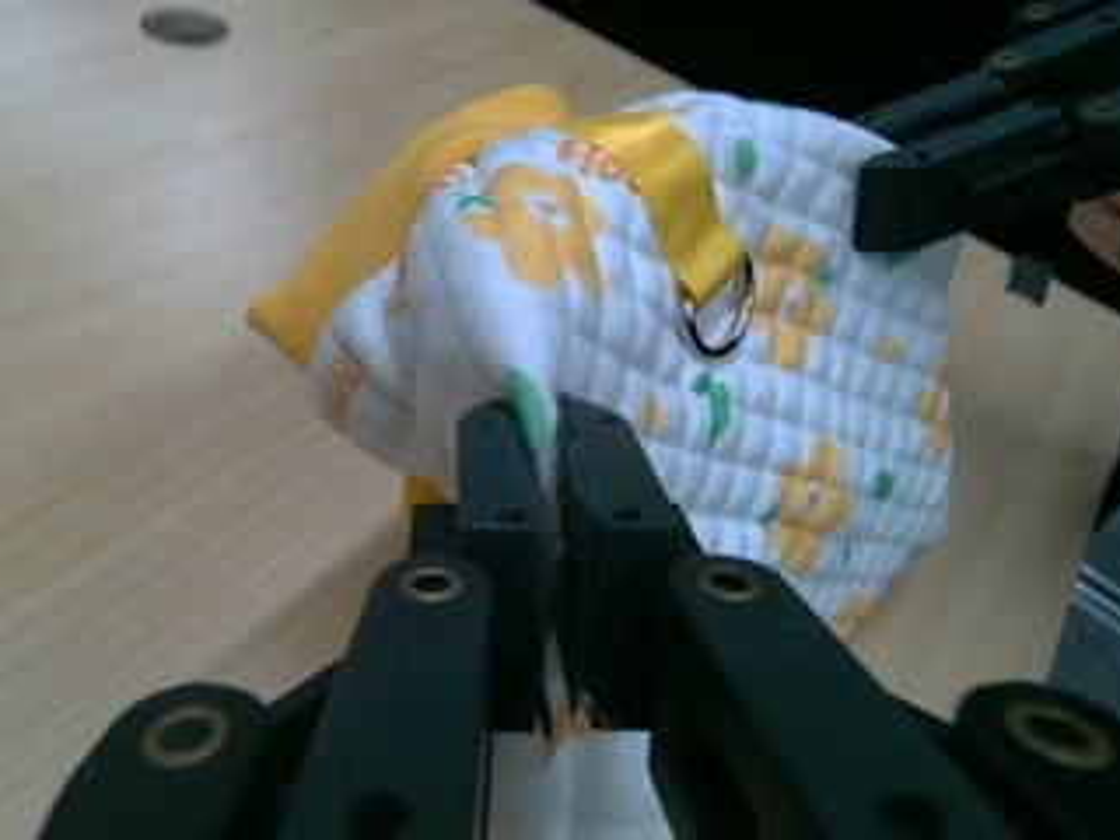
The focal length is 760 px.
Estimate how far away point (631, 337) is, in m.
0.13
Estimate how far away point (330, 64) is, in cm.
44.4
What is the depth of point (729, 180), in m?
0.16
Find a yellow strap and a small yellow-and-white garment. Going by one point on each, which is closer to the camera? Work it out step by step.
Yellow strap: at (666, 166), depth ≈ 14.8 cm
Small yellow-and-white garment: at (502, 274), depth ≈ 11.1 cm
Comparison: 11.1 < 14.8
Answer: small yellow-and-white garment
